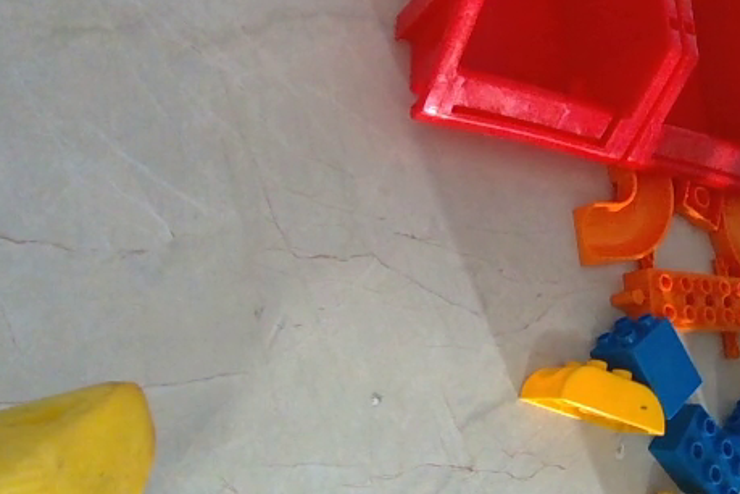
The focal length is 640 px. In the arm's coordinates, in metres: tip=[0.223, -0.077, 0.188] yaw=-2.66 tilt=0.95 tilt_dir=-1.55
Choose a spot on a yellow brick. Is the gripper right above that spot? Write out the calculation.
Yellow brick: pixel (594, 393)
Where the gripper would land: (216, 418)
Offset right in the picture ≈ 0.154 m
Offset up in the picture ≈ 0.010 m
Picture right, in the arm's axes = (cos(yaw), sin(yaw)) = (cos(-2.66), sin(-2.66)) = (-0.886, -0.463)
Picture up, in the arm's axes = (-sin(yaw), cos(yaw)) = (0.463, -0.886)
Move = offset right × picture right + offset up × picture up = 0.154 × (-0.886, -0.463) + 0.010 × (0.463, -0.886) = (-0.132, -0.080) m
Goal = tip + move = (0.223, -0.077) + (-0.132, -0.080) = (0.091, -0.157) m
Length of the move = √((-0.132)² + (-0.080)²) = 0.154 m
Lined up (within 0.02 m)? 0.154 ≥ 0.02, so no
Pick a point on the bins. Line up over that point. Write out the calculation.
Bins: pixel (666, 29)
Where the gripper would land: (216, 418)
Offset right in the picture ≈ 0.171 m
Offset up in the picture ≈ 0.174 m
Picture right, in the arm's axes = (cos(yaw), sin(yaw)) = (cos(-2.66), sin(-2.66)) = (-0.886, -0.463)
Picture up, in the arm's axes = (-sin(yaw), cos(yaw)) = (0.463, -0.886)
Move = offset right × picture right + offset up × picture up = 0.171 × (-0.886, -0.463) + 0.174 × (0.463, -0.886) = (-0.071, -0.233) m
Goal = tip + move = (0.223, -0.077) + (-0.071, -0.233) = (0.152, -0.310) m
Length of the move = √((-0.071)² + (-0.233)²) = 0.244 m
Lined up already (within 0.02 m)? 0.244 ≥ 0.02, so no
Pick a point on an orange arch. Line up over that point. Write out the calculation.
Orange arch: pixel (629, 220)
Where the gripper would land: (216, 418)
Offset right in the picture ≈ 0.203 m
Offset up in the picture ≈ 0.101 m
Picture right, in the arm's axes = (cos(yaw), sin(yaw)) = (cos(-2.66), sin(-2.66)) = (-0.886, -0.463)
Picture up, in the arm's axes = (-sin(yaw), cos(yaw)) = (0.463, -0.886)
Move = offset right × picture right + offset up × picture up = 0.203 × (-0.886, -0.463) + 0.101 × (0.463, -0.886) = (-0.133, -0.183) m
Goal = tip + move = (0.223, -0.077) + (-0.133, -0.183) = (0.090, -0.260) m
Length of the move = √((-0.133)² + (-0.183)²) = 0.226 m
Lined up already (within 0.02 m)? 0.226 ≥ 0.02, so no
